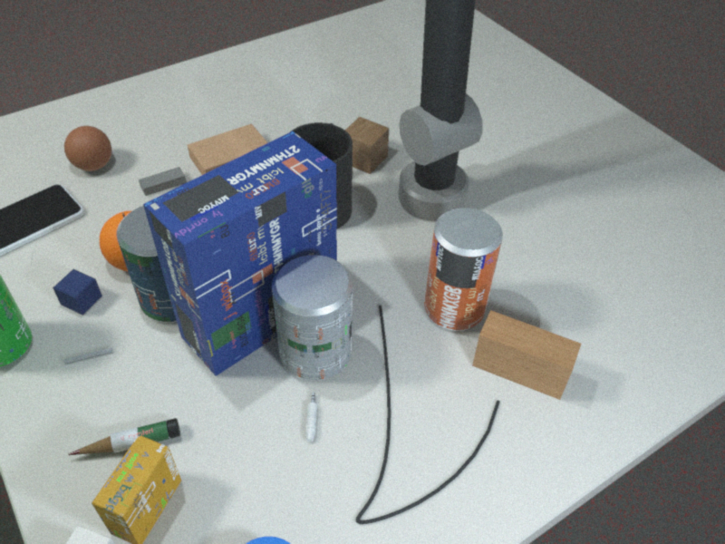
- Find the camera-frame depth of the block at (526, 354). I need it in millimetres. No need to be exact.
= 662
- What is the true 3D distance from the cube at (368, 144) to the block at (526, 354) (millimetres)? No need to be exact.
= 354
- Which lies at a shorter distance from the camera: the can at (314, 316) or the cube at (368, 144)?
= can
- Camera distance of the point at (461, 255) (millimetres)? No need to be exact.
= 653
